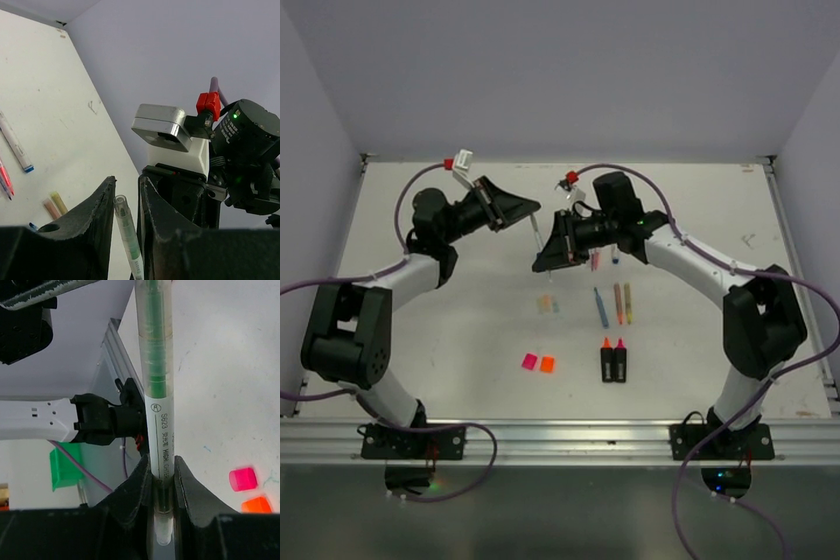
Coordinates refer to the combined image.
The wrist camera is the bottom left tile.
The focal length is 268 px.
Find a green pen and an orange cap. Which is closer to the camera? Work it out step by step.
Green pen: pixel (155, 370), depth: about 7.8 cm
Orange cap: pixel (256, 505), depth: about 31.1 cm
Comparison: 7.8 < 31.1
Answer: green pen
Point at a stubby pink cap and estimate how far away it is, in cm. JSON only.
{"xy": [243, 478], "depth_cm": 32.7}
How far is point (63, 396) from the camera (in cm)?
84.7
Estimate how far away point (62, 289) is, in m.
0.07
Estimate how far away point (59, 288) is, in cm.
6.9
